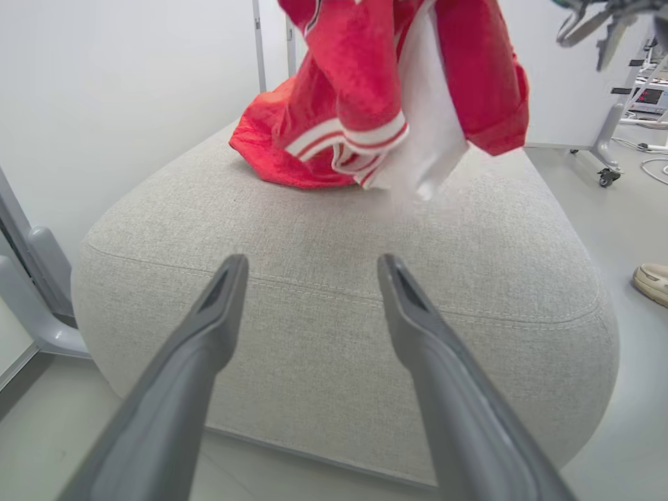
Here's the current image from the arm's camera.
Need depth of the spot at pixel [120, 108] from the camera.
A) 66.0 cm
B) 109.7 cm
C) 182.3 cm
A
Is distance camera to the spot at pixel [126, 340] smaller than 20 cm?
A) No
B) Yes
A
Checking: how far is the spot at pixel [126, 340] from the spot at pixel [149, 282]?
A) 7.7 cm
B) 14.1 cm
A
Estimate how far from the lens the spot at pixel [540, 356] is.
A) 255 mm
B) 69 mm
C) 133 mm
A
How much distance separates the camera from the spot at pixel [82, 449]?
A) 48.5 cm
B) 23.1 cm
A
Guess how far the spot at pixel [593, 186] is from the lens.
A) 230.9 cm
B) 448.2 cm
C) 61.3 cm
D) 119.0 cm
D
